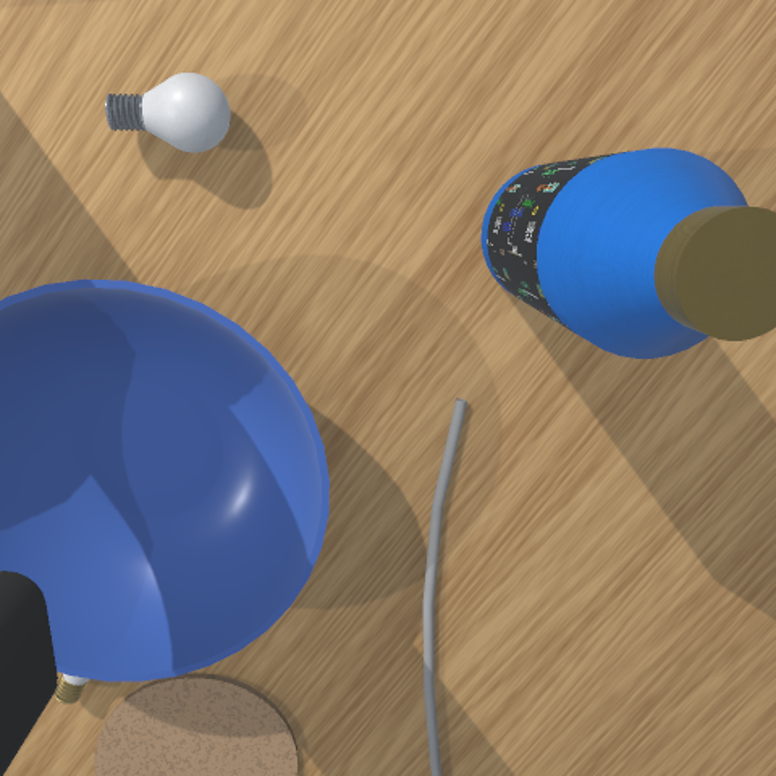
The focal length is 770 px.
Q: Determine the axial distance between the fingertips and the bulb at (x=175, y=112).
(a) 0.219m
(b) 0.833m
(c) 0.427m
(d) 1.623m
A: (a)
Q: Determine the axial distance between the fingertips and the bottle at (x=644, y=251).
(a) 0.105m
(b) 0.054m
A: (a)
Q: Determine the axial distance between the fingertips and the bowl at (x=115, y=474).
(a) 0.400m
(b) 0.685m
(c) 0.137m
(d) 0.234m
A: (d)
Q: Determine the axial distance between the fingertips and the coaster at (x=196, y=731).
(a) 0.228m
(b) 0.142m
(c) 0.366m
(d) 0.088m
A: (a)
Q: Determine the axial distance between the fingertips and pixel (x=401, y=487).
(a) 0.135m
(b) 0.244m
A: (b)
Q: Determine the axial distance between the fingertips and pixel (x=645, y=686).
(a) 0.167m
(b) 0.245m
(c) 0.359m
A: (b)
